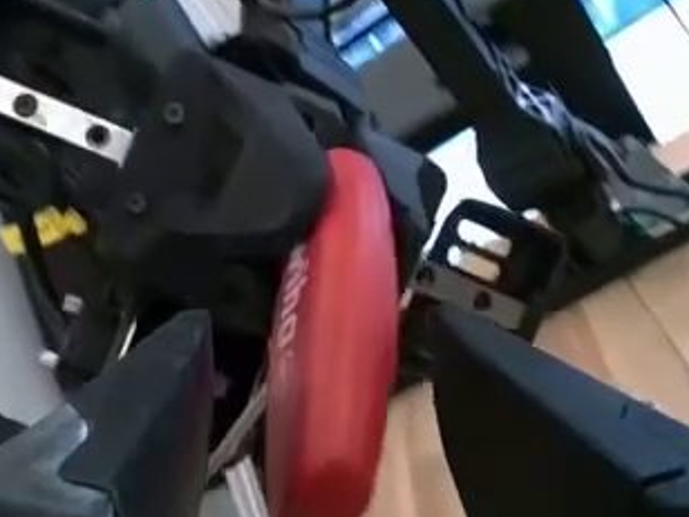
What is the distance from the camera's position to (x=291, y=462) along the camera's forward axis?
0.095m

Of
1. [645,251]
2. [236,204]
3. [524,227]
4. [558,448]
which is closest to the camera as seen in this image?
[558,448]

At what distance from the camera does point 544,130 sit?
573 millimetres

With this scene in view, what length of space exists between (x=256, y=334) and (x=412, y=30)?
1.243 feet

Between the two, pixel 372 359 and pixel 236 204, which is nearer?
pixel 372 359

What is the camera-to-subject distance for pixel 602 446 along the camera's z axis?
0.068 metres

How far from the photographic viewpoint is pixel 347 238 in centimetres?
11.7

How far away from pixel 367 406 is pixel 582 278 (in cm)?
58.2

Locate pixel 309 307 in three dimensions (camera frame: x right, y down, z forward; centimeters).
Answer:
(-0.5, 0.7, 10.8)

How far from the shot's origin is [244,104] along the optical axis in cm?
16.1

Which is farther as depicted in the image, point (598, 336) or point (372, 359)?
point (598, 336)

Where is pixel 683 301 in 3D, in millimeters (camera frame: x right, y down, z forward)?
(249, 30, 573)

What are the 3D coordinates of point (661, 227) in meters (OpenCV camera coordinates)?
(0.258, -0.027, 0.630)

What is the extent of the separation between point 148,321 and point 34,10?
0.303 feet

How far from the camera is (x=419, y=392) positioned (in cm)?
67.9

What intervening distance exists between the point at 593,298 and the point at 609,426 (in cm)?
59.3

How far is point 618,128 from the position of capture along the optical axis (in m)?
0.962

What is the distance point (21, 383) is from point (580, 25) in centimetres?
242.3

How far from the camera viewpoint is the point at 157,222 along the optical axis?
172 millimetres

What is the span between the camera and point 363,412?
9.7 centimetres

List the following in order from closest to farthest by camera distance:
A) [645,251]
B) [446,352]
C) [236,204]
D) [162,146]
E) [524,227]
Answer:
[446,352], [236,204], [162,146], [524,227], [645,251]

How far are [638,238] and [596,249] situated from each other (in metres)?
0.035

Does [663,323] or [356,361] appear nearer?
[356,361]
